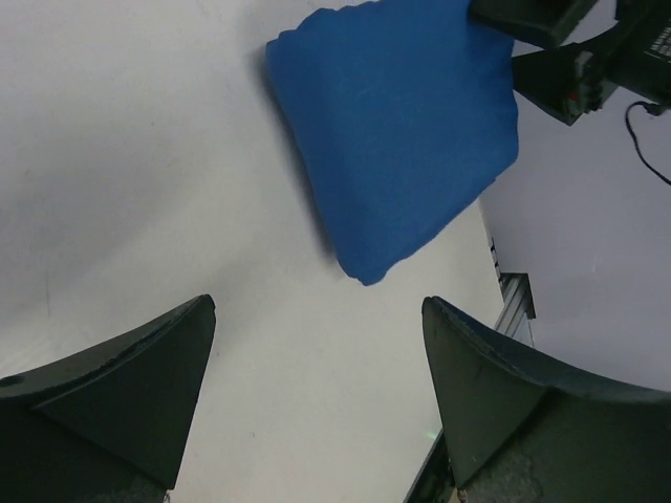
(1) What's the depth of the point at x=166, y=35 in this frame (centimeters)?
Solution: 22.8 cm
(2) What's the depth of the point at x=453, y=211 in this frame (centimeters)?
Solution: 33.8 cm
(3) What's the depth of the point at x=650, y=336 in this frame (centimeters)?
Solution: 58.6 cm
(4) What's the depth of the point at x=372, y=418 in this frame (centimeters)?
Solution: 38.5 cm
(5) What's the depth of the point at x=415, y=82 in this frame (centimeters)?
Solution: 28.1 cm
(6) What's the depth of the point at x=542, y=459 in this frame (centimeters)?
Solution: 6.5 cm
